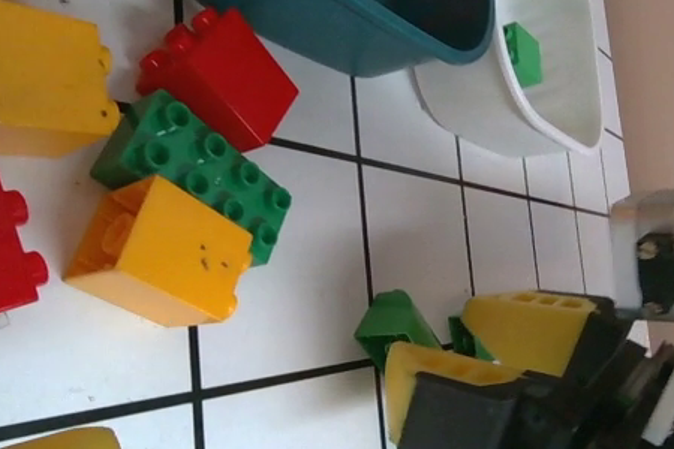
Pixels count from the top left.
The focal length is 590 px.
(1) Which side of the yellow block @ [14, 66], right or left in the image, would need padding to protect it from a sideways knock against the orange-yellow block @ [156, 252]?
Solution: Right
(2) With the camera turning leftward, would whatever is at the centre of the current view leave the shot earlier or later than the red block @ [217, 66]?
Solution: Earlier
(3) If you had to point to where the yellow block @ [14, 66] isn't, would you point right or left of centre?
Solution: Right
(4) Cutting away the image from the bottom up, is the yellow block @ [14, 66] gone before the orange-yellow block @ [156, 252]?
Solution: No
